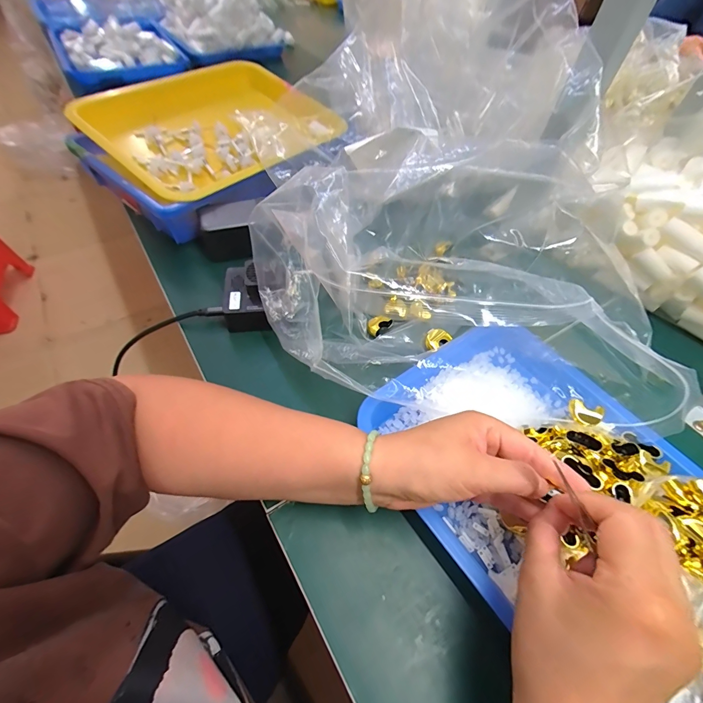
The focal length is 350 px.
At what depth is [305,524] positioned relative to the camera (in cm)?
28.8

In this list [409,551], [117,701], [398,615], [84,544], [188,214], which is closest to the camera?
[117,701]

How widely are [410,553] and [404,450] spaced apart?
104 millimetres

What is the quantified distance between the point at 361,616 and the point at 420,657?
1.83 inches

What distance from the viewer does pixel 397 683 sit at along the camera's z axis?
23.6 centimetres

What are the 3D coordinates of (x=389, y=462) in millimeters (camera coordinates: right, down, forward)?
(25, 74, 234)

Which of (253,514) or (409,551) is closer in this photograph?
(409,551)

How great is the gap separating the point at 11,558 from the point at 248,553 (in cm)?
40.1

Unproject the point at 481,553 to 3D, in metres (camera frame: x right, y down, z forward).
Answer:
(0.102, 0.159, 0.278)

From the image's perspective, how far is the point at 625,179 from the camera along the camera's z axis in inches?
12.73

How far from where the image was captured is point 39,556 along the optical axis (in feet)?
0.63

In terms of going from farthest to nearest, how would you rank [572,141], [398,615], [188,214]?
[188,214] > [572,141] > [398,615]

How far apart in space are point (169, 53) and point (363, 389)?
0.96 m

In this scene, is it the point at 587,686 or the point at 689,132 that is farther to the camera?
the point at 689,132

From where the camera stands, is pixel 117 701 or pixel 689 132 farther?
pixel 689 132

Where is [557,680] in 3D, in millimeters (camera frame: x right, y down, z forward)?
(100, 160, 171)

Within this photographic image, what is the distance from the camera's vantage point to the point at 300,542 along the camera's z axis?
0.28 metres

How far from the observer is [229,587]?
50.6 cm

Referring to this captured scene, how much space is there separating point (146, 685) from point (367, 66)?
26.04 inches

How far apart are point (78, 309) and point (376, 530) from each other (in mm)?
1843

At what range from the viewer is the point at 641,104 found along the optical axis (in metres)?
0.49

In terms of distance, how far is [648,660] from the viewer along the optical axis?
156 millimetres

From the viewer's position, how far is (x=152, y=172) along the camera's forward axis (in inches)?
18.89
